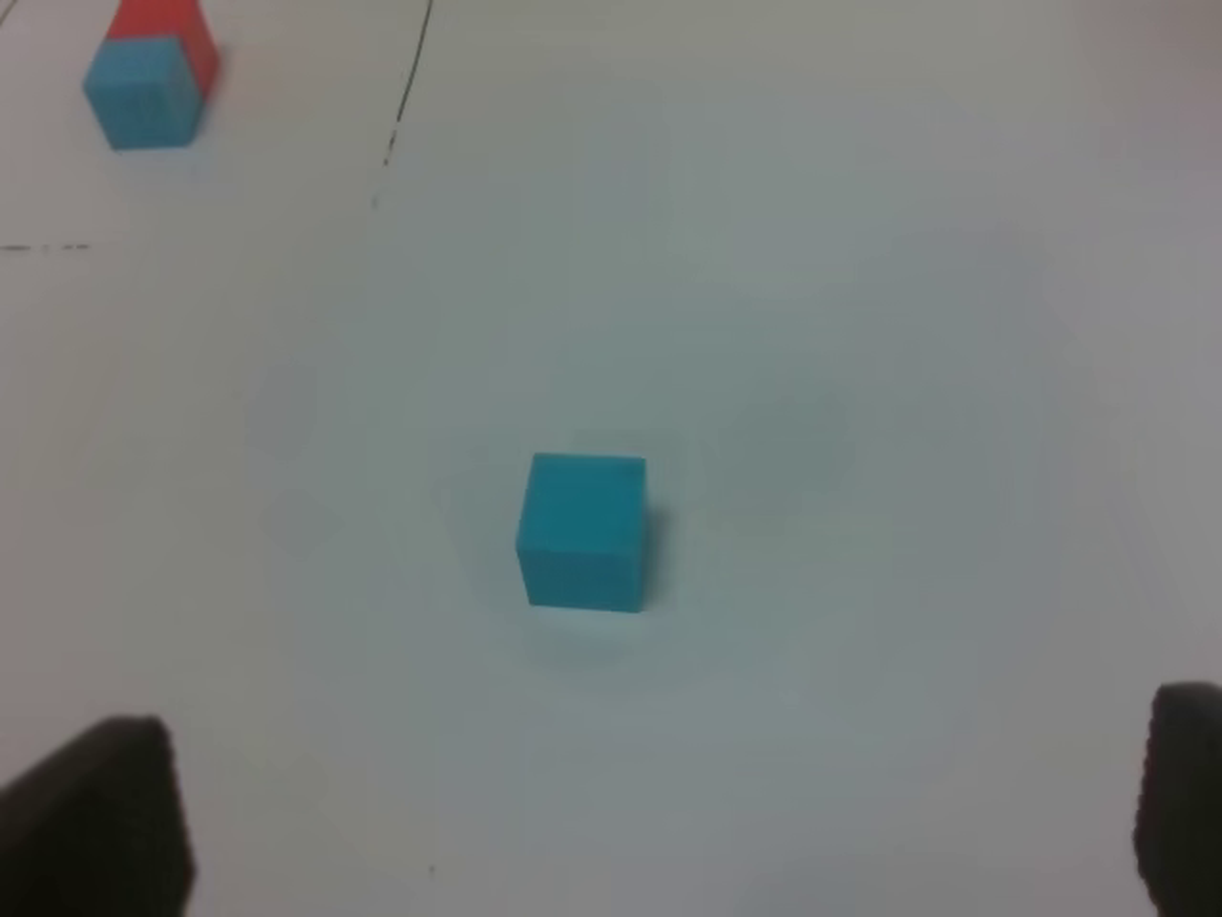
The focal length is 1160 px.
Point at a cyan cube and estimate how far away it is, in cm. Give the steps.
Pixel: (583, 511)
Edge pixels: (578, 606), (584, 456)
Size in the image = √((584 − 578)² + (606 − 456)²) = 150 px
Actual size ≈ 5.3 cm
Distance = focal length × actual size / size in the image = 1160 × 5.3 / 150 = 41.0 cm
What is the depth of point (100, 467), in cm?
45.8
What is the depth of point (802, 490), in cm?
44.2
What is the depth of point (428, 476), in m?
0.45
